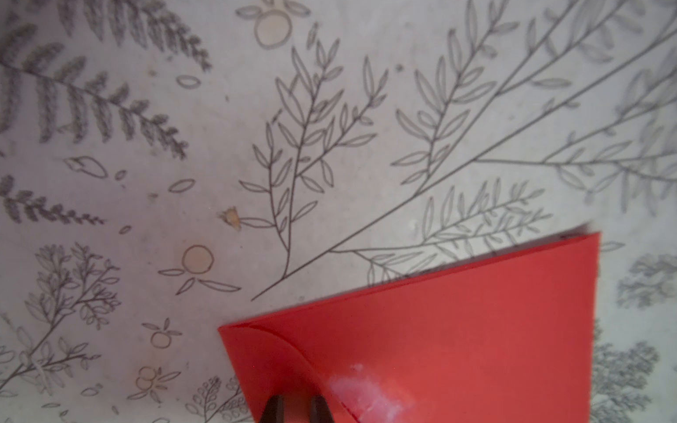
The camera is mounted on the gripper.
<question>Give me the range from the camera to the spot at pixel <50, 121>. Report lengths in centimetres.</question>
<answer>6.1 cm</answer>
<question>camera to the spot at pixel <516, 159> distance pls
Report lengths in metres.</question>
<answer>0.079 m</answer>
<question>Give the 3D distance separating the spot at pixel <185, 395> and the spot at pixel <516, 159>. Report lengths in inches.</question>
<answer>4.4 in</answer>
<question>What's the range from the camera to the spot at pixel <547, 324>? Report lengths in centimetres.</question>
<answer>9.2 cm</answer>
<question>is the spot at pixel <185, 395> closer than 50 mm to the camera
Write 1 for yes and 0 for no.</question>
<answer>0</answer>
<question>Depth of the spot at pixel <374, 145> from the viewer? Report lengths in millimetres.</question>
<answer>73 mm</answer>
